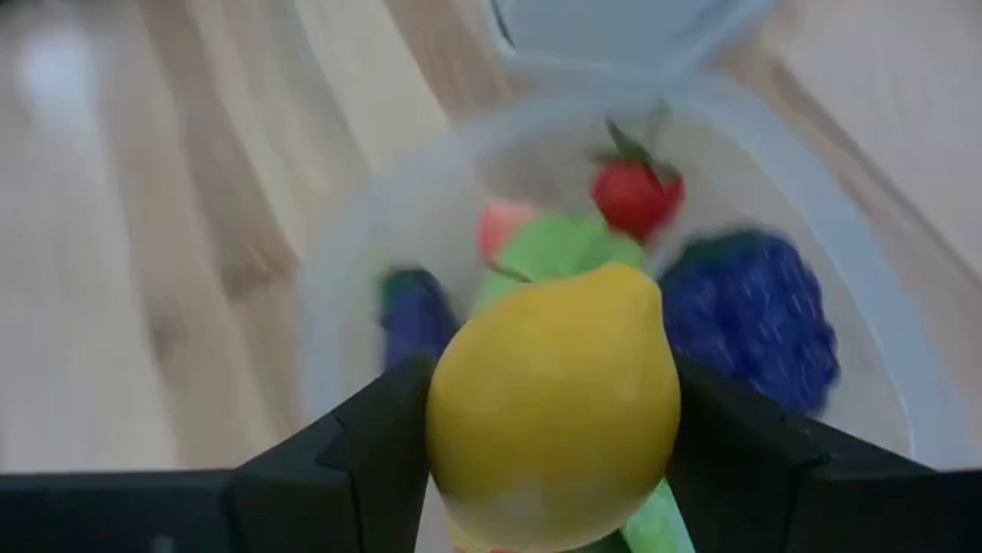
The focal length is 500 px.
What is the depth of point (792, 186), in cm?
14.9
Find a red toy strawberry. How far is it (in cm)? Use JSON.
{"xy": [639, 186], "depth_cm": 16.7}
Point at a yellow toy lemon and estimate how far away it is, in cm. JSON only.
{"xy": [554, 404], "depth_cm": 7.2}
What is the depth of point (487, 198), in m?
0.22
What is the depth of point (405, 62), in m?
0.25
